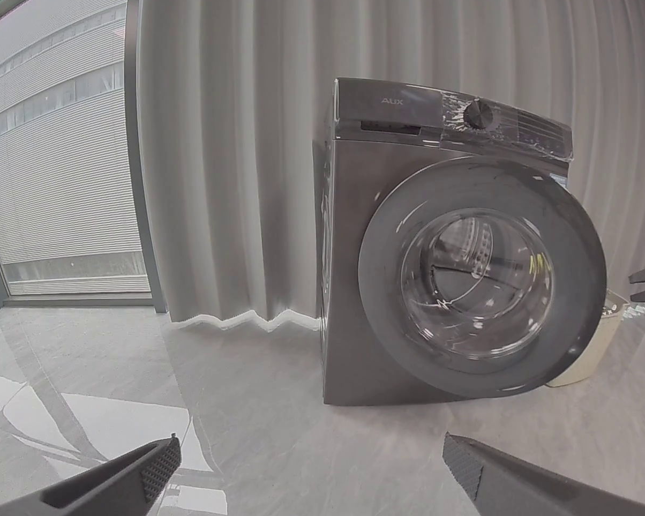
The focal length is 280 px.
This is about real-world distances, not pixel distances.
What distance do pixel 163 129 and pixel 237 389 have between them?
3.279 ft

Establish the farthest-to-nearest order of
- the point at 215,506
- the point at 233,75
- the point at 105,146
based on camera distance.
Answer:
the point at 105,146 → the point at 233,75 → the point at 215,506

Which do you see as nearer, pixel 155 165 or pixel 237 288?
pixel 155 165

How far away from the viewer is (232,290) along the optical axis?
118.2 cm

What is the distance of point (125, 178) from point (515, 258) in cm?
158.5

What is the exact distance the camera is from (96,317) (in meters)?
1.204

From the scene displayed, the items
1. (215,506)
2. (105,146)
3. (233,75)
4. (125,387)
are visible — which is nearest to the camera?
(215,506)

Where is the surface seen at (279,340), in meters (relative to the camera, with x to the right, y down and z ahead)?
(-0.175, 0.336, 1.096)

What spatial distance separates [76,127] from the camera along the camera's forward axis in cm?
105.7

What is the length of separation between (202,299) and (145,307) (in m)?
0.442

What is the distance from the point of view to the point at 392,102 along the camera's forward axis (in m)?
0.508

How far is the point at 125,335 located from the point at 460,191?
4.560 ft

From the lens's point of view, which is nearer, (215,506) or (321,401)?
(215,506)

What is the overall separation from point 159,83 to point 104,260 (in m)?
1.015

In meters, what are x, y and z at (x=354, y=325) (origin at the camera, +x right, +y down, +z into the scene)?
(0.079, 0.163, 0.663)

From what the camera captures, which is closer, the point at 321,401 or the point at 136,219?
the point at 321,401

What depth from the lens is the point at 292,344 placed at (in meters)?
1.075

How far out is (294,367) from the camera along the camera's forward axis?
0.937 m

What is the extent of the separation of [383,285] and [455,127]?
36.2 centimetres

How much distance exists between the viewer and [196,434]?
2.049 feet

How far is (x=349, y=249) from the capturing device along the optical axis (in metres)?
0.604

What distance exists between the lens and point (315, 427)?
2.245 ft

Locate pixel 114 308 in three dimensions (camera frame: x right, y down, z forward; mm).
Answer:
(-1177, 252, 1308)
